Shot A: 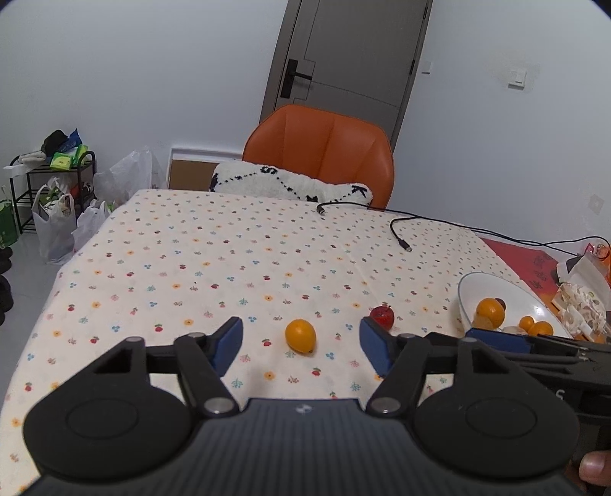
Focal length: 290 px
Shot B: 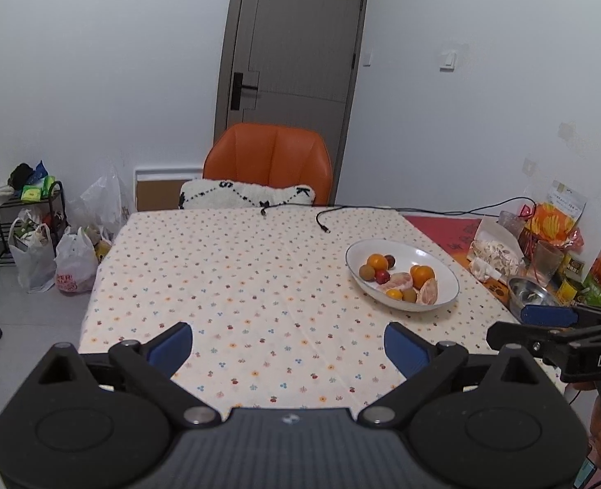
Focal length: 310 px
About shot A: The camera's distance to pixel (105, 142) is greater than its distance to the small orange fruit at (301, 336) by 108.9 cm.
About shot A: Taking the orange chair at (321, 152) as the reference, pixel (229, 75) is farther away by 41.2 cm.
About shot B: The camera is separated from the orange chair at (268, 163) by 116.0 cm.
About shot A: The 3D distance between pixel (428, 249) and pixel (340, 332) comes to 28.9 cm.
